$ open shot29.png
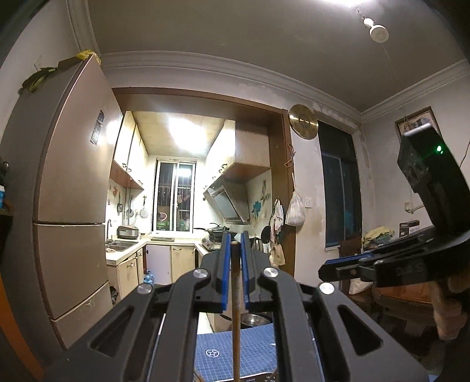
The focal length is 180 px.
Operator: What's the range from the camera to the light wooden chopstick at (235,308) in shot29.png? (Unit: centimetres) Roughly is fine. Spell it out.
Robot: twelve centimetres
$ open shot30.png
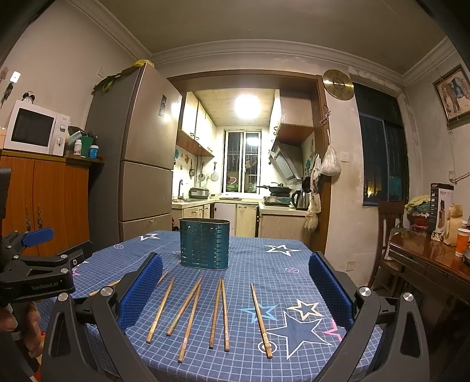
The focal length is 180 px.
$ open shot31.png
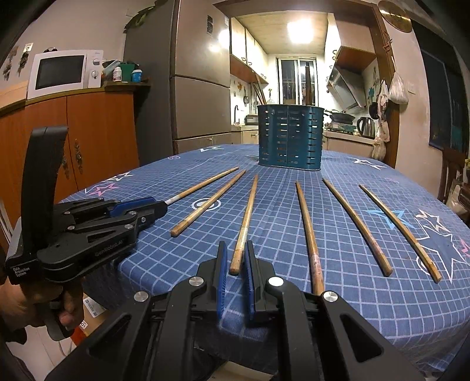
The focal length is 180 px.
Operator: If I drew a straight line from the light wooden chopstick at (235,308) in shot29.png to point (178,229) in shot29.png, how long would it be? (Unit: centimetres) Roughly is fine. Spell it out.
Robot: three hundred thirty-five centimetres
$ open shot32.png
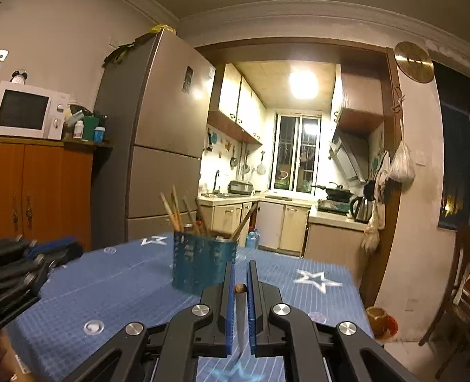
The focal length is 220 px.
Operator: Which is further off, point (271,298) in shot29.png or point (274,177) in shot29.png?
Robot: point (274,177) in shot29.png
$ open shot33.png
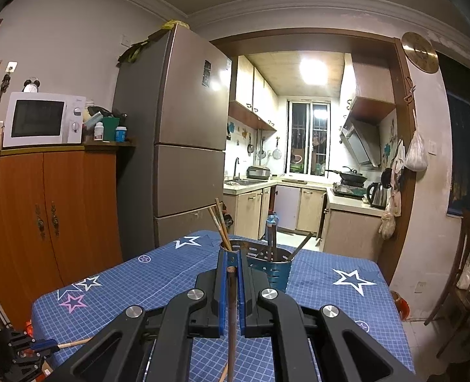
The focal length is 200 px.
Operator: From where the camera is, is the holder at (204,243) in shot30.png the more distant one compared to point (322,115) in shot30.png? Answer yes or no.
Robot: no
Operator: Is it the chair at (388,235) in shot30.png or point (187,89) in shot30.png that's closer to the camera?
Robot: the chair at (388,235) in shot30.png
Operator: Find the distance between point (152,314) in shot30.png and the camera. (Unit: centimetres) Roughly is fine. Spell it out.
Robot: twenty-five centimetres
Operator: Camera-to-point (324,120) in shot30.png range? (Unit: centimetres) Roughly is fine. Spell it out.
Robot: one hundred thirty-five centimetres
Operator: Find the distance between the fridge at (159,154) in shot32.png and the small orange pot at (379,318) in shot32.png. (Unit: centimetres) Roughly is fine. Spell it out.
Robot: one hundred fifty-three centimetres
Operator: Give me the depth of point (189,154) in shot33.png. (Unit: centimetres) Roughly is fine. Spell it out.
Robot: one hundred four centimetres
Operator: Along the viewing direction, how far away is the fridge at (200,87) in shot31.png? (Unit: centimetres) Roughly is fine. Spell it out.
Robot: eighty-nine centimetres
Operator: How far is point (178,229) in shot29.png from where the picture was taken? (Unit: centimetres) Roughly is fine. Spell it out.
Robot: three hundred twenty-four centimetres
